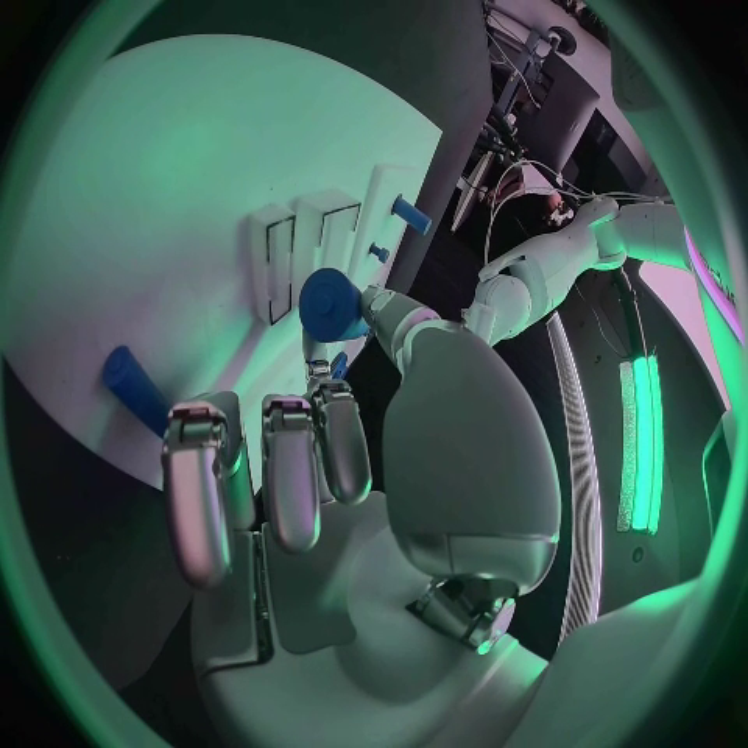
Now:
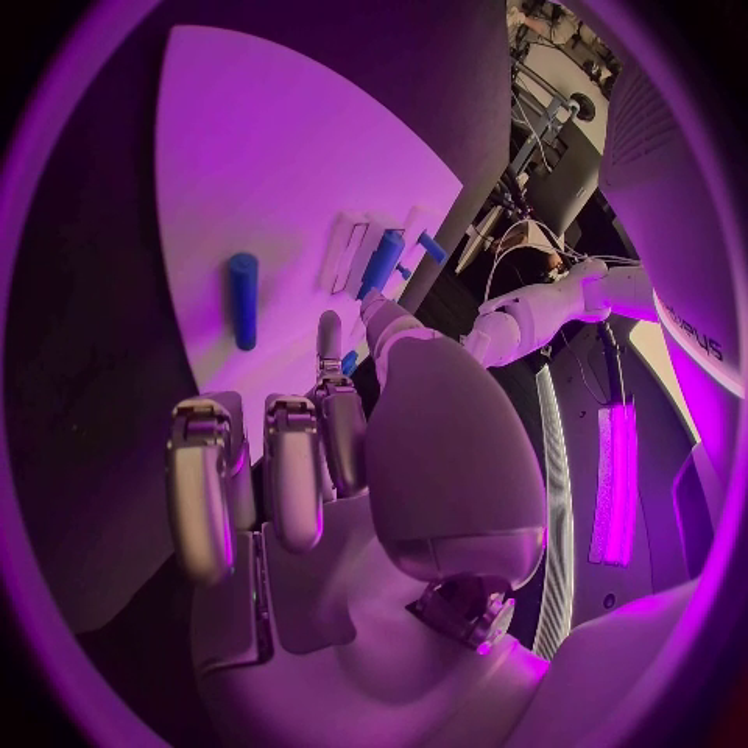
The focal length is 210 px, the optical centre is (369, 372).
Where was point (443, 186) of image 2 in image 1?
[418, 136]
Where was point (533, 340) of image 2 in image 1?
[546, 303]
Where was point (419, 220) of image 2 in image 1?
[387, 184]
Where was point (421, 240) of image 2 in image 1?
[396, 209]
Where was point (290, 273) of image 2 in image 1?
[202, 322]
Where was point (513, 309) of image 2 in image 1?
[519, 269]
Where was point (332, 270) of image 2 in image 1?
[263, 292]
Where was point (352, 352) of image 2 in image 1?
[341, 354]
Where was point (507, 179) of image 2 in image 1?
[494, 121]
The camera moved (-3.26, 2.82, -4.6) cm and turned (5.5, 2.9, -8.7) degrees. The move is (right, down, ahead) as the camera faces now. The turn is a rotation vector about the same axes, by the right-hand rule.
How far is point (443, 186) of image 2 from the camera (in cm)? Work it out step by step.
Match in image 1: (418, 136)
Lens distortion: too large to triangulate
Depth by eye ≈ 22.5 cm
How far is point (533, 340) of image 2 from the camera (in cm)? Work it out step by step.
Match in image 1: (546, 303)
Lens distortion: too large to triangulate
Depth by eye ≈ 33.8 cm
